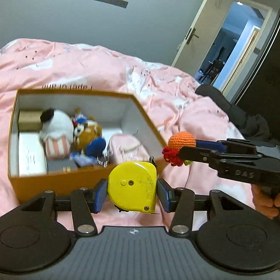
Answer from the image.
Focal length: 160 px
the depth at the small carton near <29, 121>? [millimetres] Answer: 284 millimetres.
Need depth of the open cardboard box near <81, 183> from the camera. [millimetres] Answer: 233 millimetres.
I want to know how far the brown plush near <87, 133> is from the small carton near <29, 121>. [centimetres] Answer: 13.6 centimetres.
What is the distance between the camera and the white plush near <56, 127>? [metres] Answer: 0.295 metres.
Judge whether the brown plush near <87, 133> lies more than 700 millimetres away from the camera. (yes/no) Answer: No.
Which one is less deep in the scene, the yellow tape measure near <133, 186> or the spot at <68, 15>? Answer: The yellow tape measure near <133, 186>.
